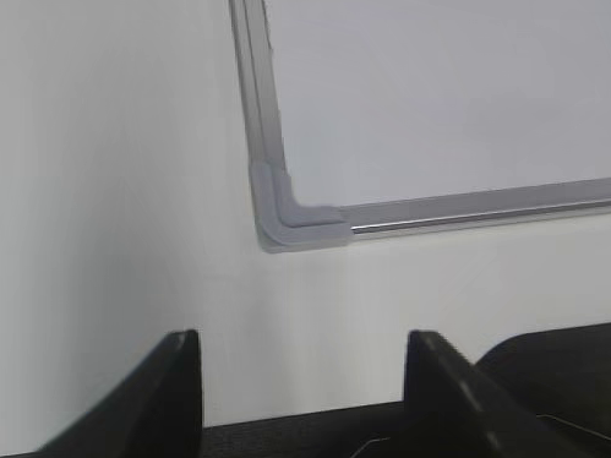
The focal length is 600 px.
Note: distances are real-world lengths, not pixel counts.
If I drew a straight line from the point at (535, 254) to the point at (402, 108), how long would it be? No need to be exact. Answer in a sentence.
A string stretched from the point at (535, 254) to the point at (402, 108) would measure 109 mm.
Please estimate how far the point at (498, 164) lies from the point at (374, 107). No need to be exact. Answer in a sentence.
A straight line from the point at (498, 164) to the point at (374, 107) would be 77 mm long.
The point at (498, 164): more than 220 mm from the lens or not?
yes
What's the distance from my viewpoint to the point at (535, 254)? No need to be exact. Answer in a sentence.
The estimated depth of the point at (535, 254) from the camera is 338 mm.
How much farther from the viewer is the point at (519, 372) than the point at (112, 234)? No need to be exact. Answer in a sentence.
The front-to-back separation from the point at (112, 234) back to the point at (519, 372) is 66 mm.
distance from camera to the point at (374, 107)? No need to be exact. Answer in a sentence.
In camera coordinates, the point at (374, 107) has a depth of 346 mm.
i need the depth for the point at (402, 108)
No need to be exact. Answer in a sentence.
The camera sees the point at (402, 108) at a depth of 348 mm.
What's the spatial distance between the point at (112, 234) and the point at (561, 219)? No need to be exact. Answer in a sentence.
The Euclidean distance from the point at (112, 234) to the point at (561, 219) measures 248 mm.
